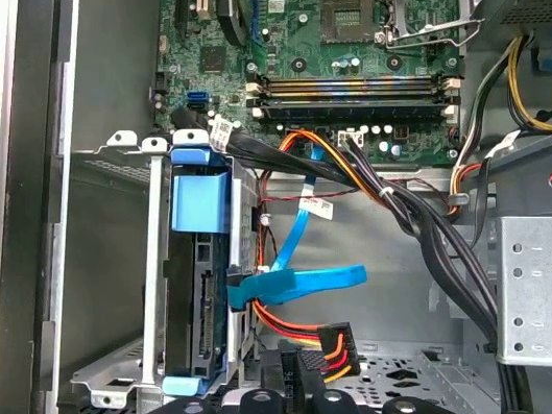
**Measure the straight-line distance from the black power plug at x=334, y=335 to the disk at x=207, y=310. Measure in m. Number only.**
0.060

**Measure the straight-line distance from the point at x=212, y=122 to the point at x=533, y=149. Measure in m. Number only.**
0.219

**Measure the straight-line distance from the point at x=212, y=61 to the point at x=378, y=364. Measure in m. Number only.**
0.271

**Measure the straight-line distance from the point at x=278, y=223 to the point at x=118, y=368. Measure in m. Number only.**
0.169

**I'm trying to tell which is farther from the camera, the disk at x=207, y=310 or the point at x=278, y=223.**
point at x=278, y=223

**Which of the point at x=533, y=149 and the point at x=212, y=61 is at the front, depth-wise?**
point at x=533, y=149

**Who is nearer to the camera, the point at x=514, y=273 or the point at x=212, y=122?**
point at x=514, y=273

